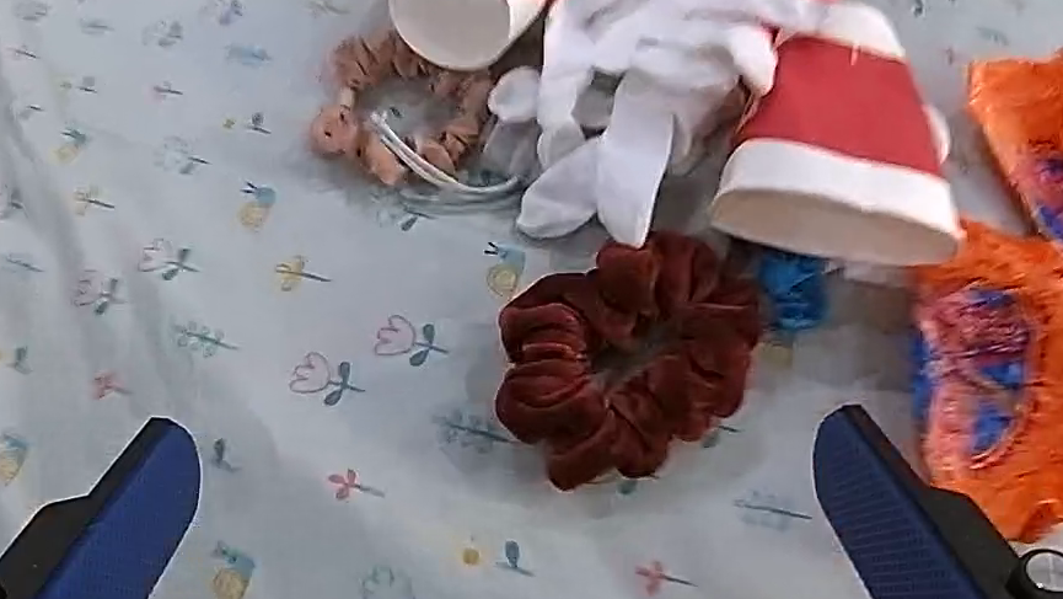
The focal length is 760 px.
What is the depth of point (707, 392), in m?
0.21
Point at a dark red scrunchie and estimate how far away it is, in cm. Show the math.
Position in the image: (628, 357)
Opposite edges: (572, 272), (691, 443)
Size in pixels = √((691 − 572)² + (443 − 272)²) = 208 px
Physical size ≈ 6.4 cm
Distance = focal length × physical size ÷ size in pixels = 760 × 6.4 ÷ 208 = 23.4 cm
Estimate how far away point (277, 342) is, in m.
0.25
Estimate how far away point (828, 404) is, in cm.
23.1
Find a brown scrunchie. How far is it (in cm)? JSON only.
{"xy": [387, 122], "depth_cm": 29.7}
